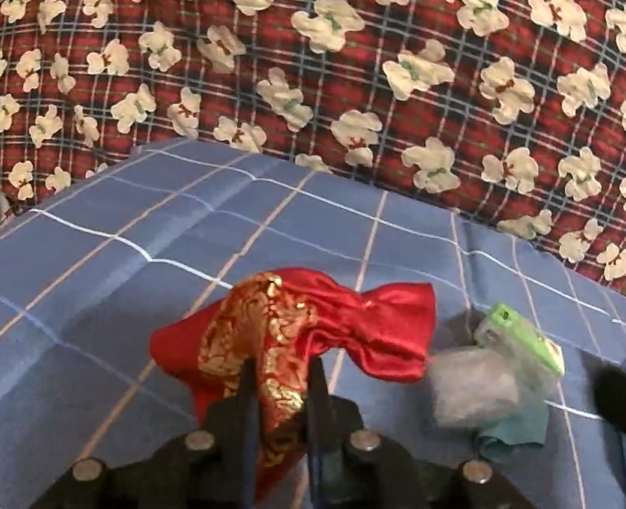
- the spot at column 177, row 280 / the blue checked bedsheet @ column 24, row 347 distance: 10.7 centimetres
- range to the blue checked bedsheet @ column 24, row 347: 14.6 centimetres
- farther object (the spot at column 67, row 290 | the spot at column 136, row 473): the spot at column 67, row 290
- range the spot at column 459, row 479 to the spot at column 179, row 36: 52.4 centimetres
